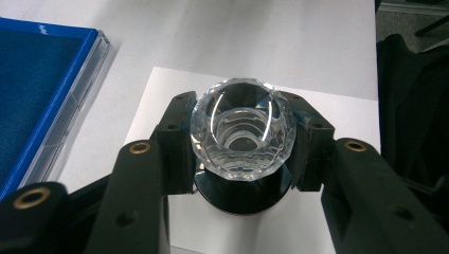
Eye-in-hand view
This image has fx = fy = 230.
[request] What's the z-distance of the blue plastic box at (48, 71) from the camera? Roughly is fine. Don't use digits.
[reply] one hundred forty-seven millimetres
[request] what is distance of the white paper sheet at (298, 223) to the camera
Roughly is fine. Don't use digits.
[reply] one hundred eighteen millimetres
